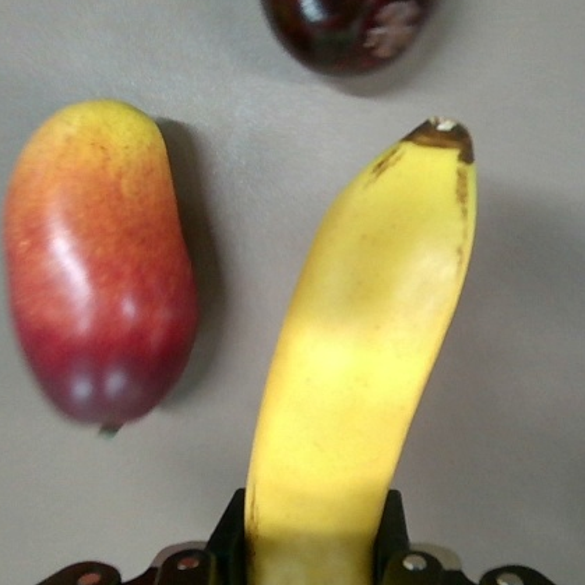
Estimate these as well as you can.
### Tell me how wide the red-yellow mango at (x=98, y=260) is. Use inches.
2.4 in

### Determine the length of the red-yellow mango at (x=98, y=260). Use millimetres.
112 mm

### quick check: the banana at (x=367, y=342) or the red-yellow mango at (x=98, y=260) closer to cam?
the banana

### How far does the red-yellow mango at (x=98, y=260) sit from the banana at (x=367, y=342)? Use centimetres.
11.4 cm

